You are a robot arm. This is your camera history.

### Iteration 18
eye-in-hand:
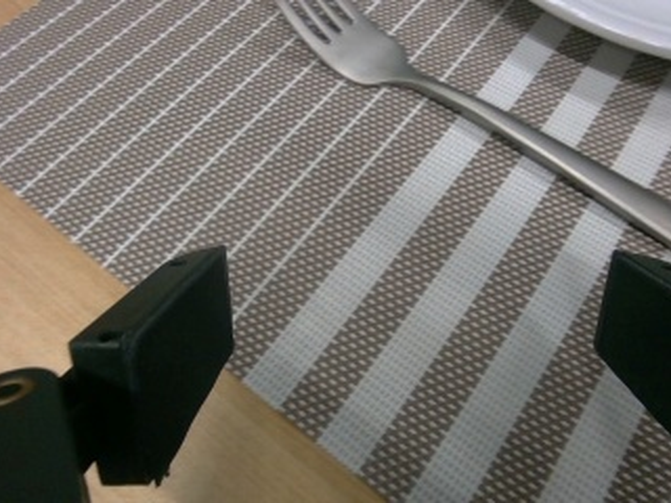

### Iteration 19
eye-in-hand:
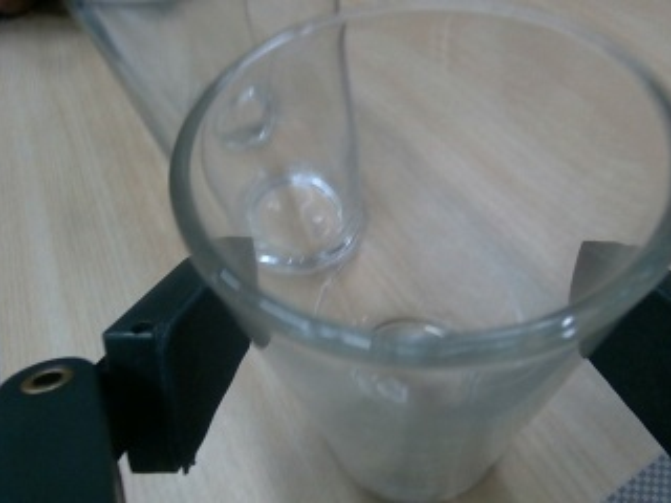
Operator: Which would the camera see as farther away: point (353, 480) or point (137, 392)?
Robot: point (353, 480)
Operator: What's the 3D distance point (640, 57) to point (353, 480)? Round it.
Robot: 10 inches
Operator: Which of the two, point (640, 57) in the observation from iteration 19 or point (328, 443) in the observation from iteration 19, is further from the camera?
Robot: point (640, 57) in the observation from iteration 19
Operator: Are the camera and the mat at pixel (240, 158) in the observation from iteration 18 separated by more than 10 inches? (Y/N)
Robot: N
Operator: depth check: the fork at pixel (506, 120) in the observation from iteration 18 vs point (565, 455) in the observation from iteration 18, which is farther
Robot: the fork at pixel (506, 120) in the observation from iteration 18
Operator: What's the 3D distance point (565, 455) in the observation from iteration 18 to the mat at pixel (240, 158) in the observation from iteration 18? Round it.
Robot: 4 inches
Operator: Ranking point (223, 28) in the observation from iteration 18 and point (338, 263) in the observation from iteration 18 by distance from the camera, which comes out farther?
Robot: point (223, 28) in the observation from iteration 18
